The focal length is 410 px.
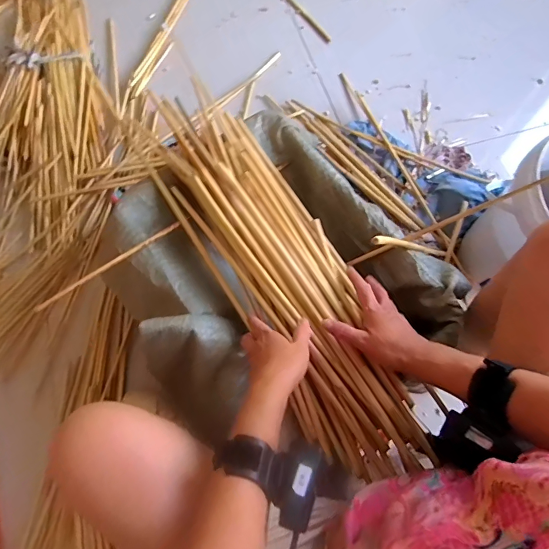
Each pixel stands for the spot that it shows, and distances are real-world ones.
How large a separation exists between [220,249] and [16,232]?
64.7 centimetres

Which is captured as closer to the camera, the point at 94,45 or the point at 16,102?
the point at 16,102

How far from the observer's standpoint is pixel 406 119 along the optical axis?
109.9cm

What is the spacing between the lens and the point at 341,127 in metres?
1.051

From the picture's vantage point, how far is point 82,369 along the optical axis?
0.878 m

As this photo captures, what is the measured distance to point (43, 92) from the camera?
40.72 inches

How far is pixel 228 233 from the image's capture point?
61.1 cm

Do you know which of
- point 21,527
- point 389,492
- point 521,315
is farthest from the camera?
point 21,527

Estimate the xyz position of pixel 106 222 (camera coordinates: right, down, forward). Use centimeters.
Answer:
(-39.6, -12.3, 95.5)

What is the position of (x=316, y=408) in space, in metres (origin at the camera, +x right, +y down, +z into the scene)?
(0.056, 0.180, 0.560)

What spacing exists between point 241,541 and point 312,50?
1227 millimetres

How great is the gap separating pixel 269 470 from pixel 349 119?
3.133 ft

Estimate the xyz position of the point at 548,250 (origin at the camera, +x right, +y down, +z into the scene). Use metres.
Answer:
(0.320, -0.029, 0.487)

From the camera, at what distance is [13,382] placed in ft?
2.827

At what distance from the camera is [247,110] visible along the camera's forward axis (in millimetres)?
1093

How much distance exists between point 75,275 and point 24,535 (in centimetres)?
51.4

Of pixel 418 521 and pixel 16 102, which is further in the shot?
pixel 16 102

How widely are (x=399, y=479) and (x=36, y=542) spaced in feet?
2.317

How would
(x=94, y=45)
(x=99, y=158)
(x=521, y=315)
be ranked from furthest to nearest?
(x=94, y=45) → (x=99, y=158) → (x=521, y=315)

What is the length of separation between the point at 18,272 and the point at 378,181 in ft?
2.849

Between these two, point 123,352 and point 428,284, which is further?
point 123,352

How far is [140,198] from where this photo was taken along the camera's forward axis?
0.977 metres

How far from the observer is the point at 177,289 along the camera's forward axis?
0.620 meters
